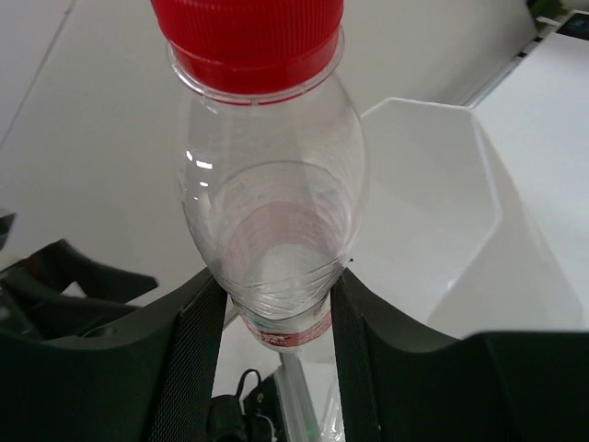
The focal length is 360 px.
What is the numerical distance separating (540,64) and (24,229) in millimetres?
876

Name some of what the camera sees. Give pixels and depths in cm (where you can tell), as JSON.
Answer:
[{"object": "bin", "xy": [442, 212], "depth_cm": 34.5}, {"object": "bottle", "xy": [269, 212]}]

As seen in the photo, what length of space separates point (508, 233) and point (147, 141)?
527mm

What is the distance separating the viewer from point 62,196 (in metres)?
0.591

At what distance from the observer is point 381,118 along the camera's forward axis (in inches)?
12.47

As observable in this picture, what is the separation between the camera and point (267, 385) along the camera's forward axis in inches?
26.80

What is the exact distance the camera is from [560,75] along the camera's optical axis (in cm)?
50.7

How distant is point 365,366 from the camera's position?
0.082 metres

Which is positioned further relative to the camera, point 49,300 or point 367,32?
point 367,32

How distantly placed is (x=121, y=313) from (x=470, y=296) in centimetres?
29.8

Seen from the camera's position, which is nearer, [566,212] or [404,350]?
[404,350]

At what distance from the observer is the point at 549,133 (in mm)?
485

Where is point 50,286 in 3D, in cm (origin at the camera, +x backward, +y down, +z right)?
(-37.4, 6.3, -25.7)

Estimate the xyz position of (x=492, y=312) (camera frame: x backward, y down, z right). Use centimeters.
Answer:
(-23.3, 5.6, 12.9)

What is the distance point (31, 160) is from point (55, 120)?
0.270ft

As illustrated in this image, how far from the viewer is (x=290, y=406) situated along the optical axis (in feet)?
2.072

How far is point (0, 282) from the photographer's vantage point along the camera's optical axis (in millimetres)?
296

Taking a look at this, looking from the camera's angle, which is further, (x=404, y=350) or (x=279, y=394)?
(x=279, y=394)
